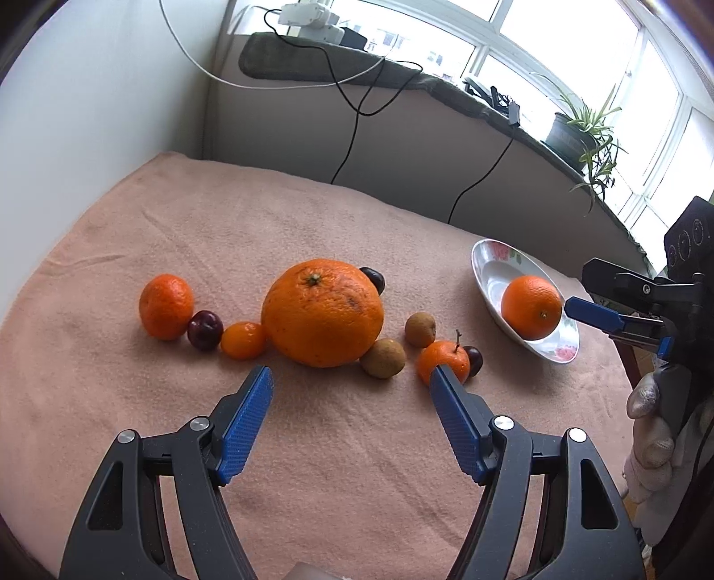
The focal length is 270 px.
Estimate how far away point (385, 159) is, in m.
0.433
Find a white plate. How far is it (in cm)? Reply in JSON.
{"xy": [496, 263], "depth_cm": 31.0}
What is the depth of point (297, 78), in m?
0.328
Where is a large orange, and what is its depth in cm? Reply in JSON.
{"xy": [323, 315], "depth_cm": 14.1}
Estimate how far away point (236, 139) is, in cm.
40.3
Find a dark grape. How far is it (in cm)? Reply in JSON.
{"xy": [204, 333], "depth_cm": 14.6}
